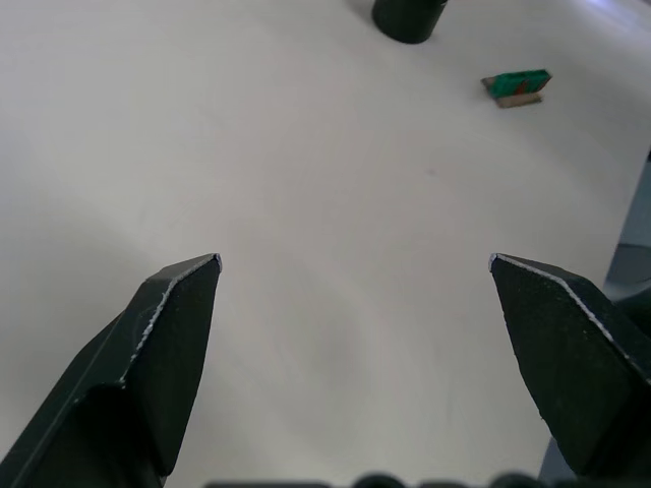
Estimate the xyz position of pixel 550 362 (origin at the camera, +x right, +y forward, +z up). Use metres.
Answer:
(0.042, 0.074, -0.023)

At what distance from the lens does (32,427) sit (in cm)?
5.5

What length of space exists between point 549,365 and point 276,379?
94 millimetres

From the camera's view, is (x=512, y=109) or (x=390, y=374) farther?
(x=512, y=109)

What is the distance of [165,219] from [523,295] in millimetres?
146

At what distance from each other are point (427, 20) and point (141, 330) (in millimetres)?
285

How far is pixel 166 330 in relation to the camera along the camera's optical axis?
68 mm

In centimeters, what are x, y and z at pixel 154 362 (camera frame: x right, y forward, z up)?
(-2.8, 6.4, -2.0)

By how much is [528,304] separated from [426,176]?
153 mm

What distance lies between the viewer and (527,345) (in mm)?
83

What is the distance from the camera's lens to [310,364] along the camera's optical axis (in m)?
0.15

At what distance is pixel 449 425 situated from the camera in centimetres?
15.5

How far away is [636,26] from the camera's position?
369 mm

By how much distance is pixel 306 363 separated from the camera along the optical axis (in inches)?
6.05

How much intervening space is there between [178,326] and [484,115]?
0.824 ft

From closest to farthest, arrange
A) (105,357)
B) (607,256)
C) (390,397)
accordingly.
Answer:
(105,357) → (390,397) → (607,256)

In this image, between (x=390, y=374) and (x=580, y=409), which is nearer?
(x=580, y=409)

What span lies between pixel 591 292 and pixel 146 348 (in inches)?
3.03

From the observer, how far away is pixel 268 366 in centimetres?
14.4

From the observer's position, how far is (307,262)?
0.595 ft

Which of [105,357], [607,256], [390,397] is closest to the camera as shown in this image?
[105,357]

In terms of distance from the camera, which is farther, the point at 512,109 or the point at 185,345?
the point at 512,109

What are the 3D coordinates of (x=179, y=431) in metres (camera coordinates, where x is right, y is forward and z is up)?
(-0.026, 0.072, -0.035)
